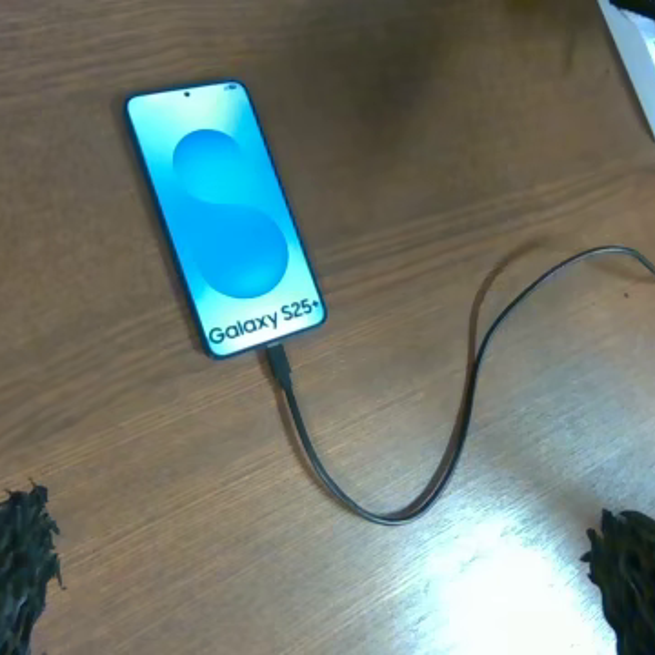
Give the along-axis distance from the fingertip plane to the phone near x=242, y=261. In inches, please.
10.0
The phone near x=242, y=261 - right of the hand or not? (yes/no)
no
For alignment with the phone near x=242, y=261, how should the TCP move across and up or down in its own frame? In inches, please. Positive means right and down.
-2.1, 1.7
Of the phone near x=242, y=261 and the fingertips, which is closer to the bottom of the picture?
the fingertips
